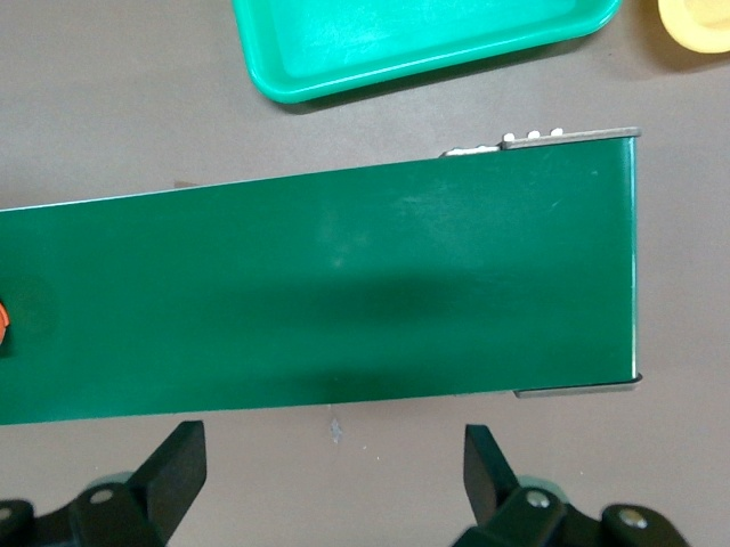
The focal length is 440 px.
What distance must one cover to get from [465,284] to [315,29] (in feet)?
0.700

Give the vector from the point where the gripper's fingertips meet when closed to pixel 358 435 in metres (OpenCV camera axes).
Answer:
(0.003, 0.076, 0.207)

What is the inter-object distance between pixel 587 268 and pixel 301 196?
17.9cm

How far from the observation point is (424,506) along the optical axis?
37.8 centimetres

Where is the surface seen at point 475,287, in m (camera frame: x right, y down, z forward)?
(0.066, 0.008, 0.271)

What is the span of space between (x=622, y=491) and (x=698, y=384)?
0.108m

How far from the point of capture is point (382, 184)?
0.264 metres

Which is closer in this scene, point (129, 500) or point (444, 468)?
point (129, 500)

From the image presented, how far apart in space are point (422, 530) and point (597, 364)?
22.1 centimetres

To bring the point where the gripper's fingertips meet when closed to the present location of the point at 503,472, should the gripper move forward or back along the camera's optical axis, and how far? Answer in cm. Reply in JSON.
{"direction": "back", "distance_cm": 4.7}

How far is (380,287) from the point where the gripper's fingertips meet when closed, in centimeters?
12.4

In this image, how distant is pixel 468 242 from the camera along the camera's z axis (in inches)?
10.51

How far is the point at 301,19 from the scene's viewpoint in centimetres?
31.7

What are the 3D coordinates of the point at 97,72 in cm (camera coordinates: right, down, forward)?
(-20.8, -15.6, 33.6)

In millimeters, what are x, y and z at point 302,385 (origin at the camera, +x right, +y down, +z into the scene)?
(-42, 72, 288)

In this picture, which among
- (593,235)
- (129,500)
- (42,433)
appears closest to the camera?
(129,500)

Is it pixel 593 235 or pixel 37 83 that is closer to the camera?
pixel 593 235

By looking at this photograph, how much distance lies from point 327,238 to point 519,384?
0.152 m

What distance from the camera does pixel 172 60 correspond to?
33.0cm

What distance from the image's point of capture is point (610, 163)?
25.6cm

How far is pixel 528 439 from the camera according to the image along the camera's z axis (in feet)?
1.183

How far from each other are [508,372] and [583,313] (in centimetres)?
5.8

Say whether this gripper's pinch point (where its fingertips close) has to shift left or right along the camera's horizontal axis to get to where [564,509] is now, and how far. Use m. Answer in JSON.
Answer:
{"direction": "right", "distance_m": 0.056}

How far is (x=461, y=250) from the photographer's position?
0.268 metres

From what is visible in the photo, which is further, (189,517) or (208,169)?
(189,517)

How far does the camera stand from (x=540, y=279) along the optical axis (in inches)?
10.58

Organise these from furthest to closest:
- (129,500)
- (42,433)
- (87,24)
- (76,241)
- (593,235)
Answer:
(42,433) > (87,24) > (76,241) > (593,235) > (129,500)
